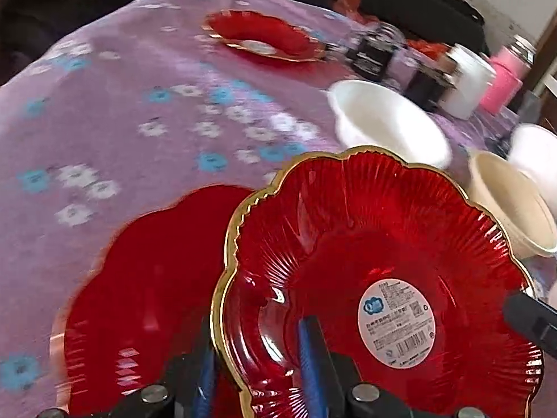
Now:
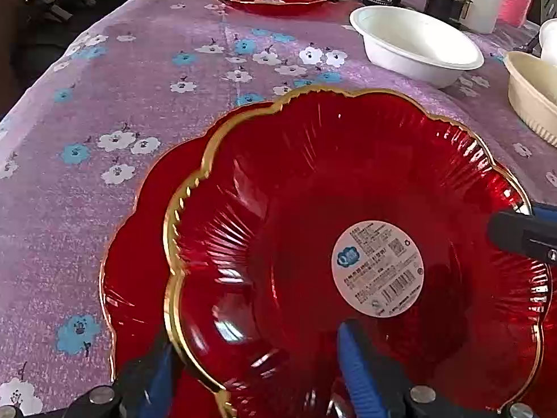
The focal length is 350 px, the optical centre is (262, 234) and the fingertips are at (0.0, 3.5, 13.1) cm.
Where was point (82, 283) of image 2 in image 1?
[27, 323]
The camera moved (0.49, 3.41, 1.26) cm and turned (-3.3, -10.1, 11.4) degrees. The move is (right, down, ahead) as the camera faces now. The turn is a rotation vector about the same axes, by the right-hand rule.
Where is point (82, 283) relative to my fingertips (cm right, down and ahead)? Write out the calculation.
Same point in image 1: (27, 323)
Lens distortion: too large to triangulate
Estimated depth ≈ 15.7 cm
Right of the camera ≈ -9.0 cm
Down from the camera ≈ 2.4 cm
From the fingertips = (right, down, depth) − fingertips = (-9.0, 2.4, 15.7) − (0.0, 3.5, 13.1) = (-9.0, -1.1, 2.6) cm
If I closed now, would that point be between the fingertips? no
